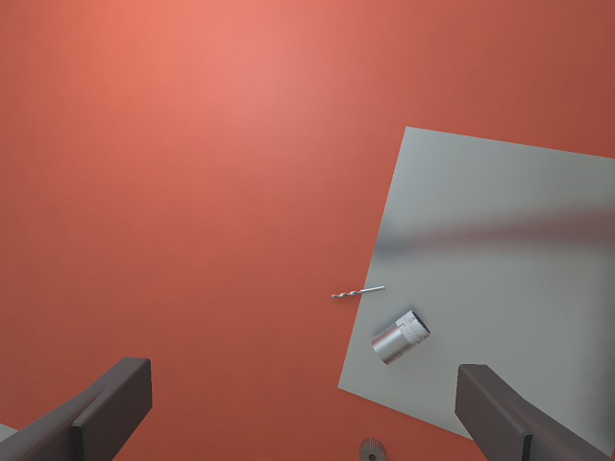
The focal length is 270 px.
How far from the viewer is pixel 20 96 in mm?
484

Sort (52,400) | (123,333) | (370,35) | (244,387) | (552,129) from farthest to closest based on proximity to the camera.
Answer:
(52,400) > (123,333) > (244,387) > (370,35) > (552,129)

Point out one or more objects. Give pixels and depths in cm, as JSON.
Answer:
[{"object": "gear", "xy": [372, 450], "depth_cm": 34.2}, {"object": "battery", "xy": [400, 337], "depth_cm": 30.8}]

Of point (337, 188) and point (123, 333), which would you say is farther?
point (123, 333)

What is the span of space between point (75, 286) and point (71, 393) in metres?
0.188

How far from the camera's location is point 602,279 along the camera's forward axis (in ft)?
0.944

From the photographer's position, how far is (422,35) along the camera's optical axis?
324 mm

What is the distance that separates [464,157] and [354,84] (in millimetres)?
160

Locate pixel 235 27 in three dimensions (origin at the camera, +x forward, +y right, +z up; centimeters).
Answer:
(38.1, -9.9, 28.2)

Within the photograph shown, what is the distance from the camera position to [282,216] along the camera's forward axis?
0.374 meters

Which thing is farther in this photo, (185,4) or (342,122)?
(185,4)

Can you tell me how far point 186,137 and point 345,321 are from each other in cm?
34.5

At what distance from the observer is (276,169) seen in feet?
1.226

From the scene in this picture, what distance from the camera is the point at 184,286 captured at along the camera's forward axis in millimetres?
415

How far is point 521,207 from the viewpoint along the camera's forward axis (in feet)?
0.995

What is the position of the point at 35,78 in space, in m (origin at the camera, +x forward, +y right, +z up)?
(0.475, -0.470, 0.263)

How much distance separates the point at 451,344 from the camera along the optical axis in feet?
1.067

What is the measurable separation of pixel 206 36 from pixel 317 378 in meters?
0.503
